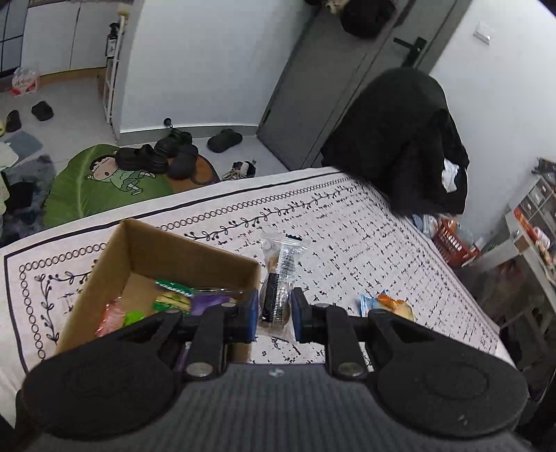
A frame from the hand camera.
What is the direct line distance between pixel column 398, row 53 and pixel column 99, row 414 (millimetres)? 1295 mm
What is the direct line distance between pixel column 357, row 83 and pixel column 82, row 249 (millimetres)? 1240 mm
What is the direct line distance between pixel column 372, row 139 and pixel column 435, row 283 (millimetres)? 372 mm
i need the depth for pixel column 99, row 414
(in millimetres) 35 mm
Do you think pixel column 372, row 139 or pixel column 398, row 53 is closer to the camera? pixel column 372, row 139
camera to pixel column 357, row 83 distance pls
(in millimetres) 1039 mm
